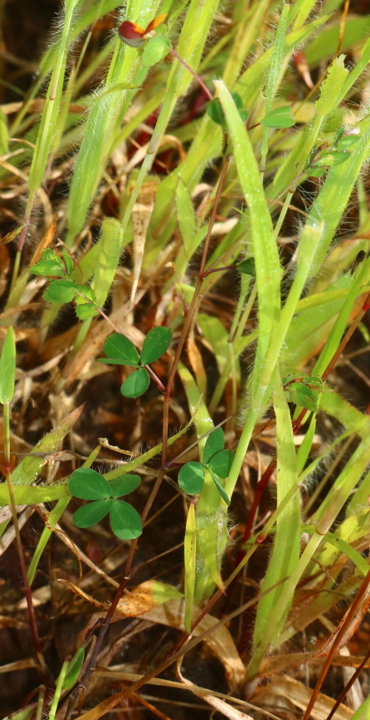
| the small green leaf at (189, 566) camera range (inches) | 7.1 |
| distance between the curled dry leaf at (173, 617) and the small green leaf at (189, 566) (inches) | 1.1 |
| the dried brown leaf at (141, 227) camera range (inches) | 8.8 |
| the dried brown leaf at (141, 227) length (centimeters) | 3.8 |
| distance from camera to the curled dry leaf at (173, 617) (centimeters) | 20.1 |
